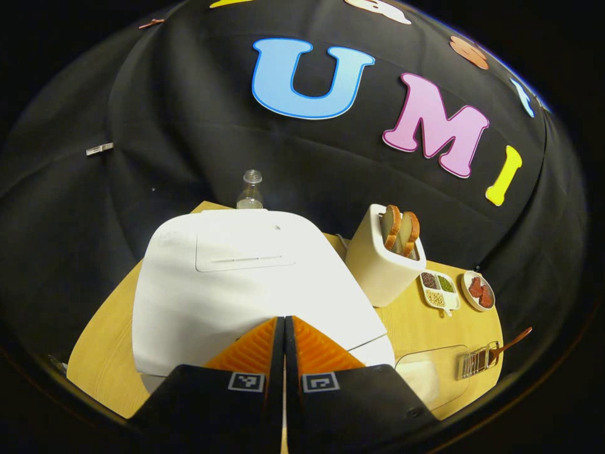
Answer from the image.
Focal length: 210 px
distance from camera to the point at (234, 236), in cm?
23.4 cm
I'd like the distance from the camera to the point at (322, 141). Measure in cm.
50.0 cm
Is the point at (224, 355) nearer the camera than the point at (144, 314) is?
yes
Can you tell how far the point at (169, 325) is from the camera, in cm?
12.0 cm
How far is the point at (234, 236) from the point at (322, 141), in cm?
40.8 cm
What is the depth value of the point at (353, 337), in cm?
15.1 cm
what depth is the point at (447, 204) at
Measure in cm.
54.8 cm
